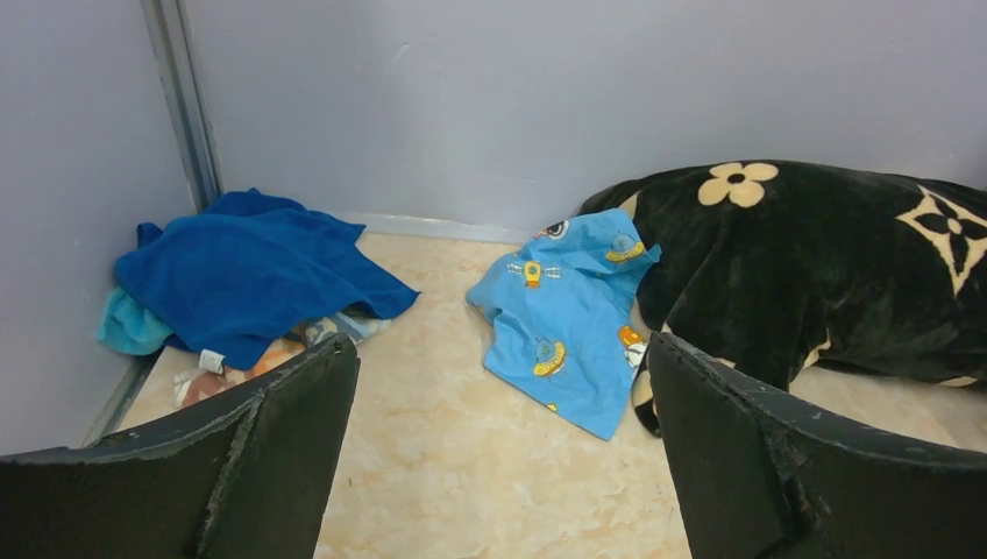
What is the lateral distance, with direction, from the gripper tips to the dark blue towel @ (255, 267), in centimetres? left by 25.1 cm
Which way is the white tag from the gripper, left or right? left
How far ahead of your fingertips is the white tag, counting only the way the gripper faces, in centimetres? 15.7 cm
Would moving the gripper 10 cm in its pointing direction leave it still before the dark blue towel? True or false? true
